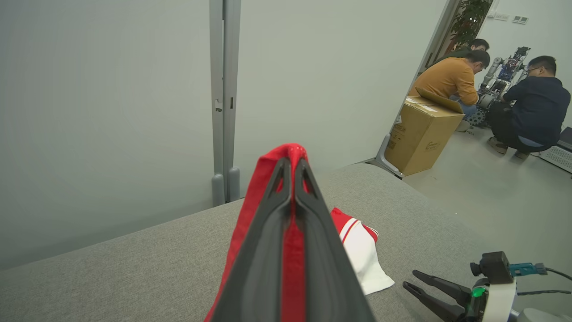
<question>Estimate how far from the lens the cardboard box at (x=422, y=134) is. Use cm.</question>
<answer>114.7 centimeters</answer>
<question>The point at (x=423, y=129) closer than the point at (x=432, y=274)?</question>
<answer>no</answer>
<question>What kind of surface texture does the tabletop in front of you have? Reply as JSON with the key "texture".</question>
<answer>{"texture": "speckled"}</answer>
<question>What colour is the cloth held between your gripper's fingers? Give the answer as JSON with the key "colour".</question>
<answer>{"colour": "red"}</answer>
<question>If I drew a straight line from the spot at (x=112, y=111) to the point at (x=69, y=195), how long would it be? Use cm.</question>
<answer>21.0 centimeters</answer>
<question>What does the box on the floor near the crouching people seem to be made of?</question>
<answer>It seems to be made of cardboard.</answer>
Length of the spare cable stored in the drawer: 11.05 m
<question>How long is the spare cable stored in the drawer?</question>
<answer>The spare cable stored in the drawer is 11.05 m long.</answer>
<question>How far away does the spot at (x=112, y=111) sit from the point where this was shot? Use cm.</question>
<answer>41.5 centimeters</answer>
